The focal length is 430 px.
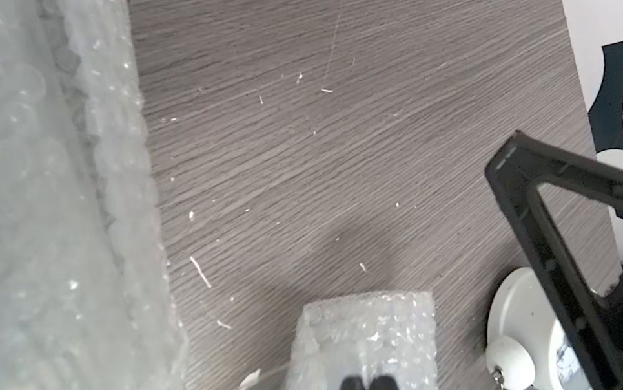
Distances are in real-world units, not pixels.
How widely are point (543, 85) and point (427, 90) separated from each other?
0.153 meters

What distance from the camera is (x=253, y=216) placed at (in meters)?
0.219

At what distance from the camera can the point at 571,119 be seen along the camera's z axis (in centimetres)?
38.2

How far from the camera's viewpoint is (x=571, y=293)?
0.113m

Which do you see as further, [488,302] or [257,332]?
[488,302]

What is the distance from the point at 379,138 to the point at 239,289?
0.115 metres

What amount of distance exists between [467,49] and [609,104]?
25.3cm

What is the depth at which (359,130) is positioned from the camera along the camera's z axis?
25.2 centimetres

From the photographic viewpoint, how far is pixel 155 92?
0.634 ft

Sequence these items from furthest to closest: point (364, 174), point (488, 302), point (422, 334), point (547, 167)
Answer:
1. point (488, 302)
2. point (364, 174)
3. point (422, 334)
4. point (547, 167)

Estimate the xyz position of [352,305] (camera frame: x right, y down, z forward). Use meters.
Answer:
(0.021, 0.049, 0.213)

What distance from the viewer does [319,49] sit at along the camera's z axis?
0.236 metres

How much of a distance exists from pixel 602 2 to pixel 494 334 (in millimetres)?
345

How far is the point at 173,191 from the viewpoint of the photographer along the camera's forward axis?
199 millimetres

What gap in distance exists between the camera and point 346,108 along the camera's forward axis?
247mm

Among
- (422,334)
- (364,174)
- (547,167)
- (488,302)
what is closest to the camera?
(547,167)

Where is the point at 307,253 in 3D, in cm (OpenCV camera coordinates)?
(0.0, 2.8, 23.6)

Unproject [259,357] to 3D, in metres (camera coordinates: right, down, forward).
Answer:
(-0.023, 0.074, 0.224)

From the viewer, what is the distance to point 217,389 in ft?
0.701

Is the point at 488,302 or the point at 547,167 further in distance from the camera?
the point at 488,302

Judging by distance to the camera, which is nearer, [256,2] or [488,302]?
[256,2]

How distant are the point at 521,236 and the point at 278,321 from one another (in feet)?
0.466

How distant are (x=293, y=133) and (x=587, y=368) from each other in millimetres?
162
